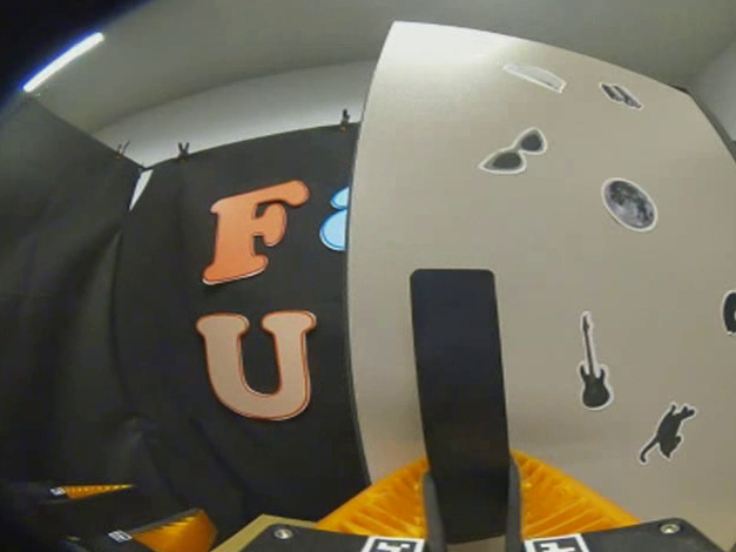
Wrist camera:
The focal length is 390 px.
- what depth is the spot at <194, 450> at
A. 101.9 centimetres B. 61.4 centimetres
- B. 61.4 centimetres
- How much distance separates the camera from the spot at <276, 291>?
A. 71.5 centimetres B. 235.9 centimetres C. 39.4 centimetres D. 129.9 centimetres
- A. 71.5 centimetres
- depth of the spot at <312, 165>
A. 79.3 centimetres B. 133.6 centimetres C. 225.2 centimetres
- A. 79.3 centimetres
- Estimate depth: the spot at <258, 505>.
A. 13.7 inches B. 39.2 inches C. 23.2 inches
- C. 23.2 inches
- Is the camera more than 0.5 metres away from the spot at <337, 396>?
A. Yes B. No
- A. Yes
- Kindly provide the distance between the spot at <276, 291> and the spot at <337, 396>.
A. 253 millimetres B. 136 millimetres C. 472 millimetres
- A. 253 millimetres
